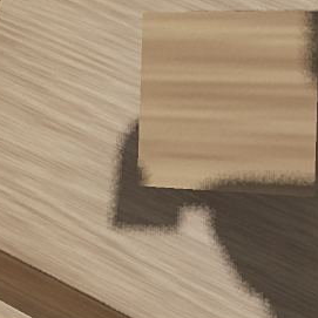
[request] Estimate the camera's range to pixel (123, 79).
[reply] 10.3 in
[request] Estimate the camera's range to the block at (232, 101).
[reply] 7.6 in
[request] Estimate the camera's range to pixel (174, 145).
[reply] 7.9 in
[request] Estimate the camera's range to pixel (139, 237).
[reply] 10.4 in
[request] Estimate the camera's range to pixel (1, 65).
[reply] 11.0 in
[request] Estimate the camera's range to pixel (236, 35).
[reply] 7.6 in
